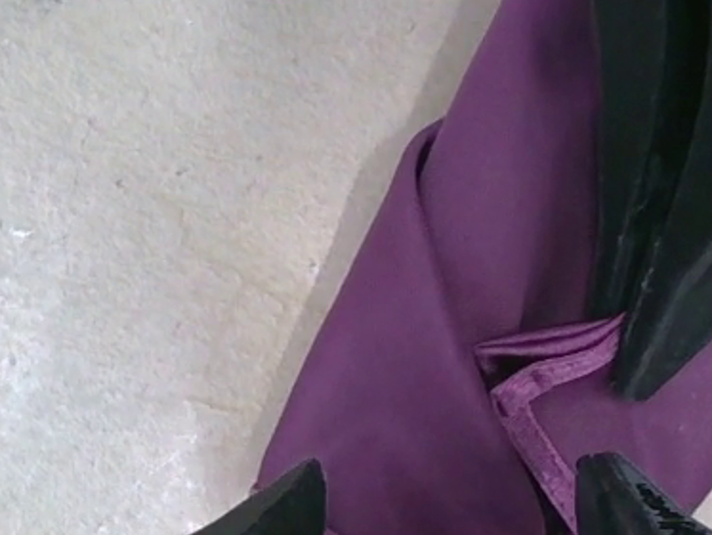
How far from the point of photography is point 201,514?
181 millimetres

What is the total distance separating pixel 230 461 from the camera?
0.180 m

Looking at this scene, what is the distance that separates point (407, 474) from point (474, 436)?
0.015 metres

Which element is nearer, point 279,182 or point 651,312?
point 651,312

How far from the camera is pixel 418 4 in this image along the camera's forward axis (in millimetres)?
172

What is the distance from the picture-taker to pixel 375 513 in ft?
0.528

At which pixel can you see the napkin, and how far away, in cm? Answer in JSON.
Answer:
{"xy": [449, 362], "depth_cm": 15.9}

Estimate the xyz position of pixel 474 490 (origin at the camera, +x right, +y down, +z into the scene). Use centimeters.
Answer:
(2.3, 4.4, 15.8)

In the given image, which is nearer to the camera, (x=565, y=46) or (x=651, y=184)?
(x=651, y=184)

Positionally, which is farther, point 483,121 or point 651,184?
point 483,121

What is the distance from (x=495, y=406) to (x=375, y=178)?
5.4 cm

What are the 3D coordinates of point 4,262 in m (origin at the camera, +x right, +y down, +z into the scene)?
(-0.067, 0.000, 0.175)

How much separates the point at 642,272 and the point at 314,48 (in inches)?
3.13

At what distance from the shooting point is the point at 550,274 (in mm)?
168

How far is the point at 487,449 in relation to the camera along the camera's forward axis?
0.516 feet

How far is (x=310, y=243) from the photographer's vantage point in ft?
0.579

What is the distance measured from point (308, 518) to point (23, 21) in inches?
4.24

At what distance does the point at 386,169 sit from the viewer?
0.175 meters
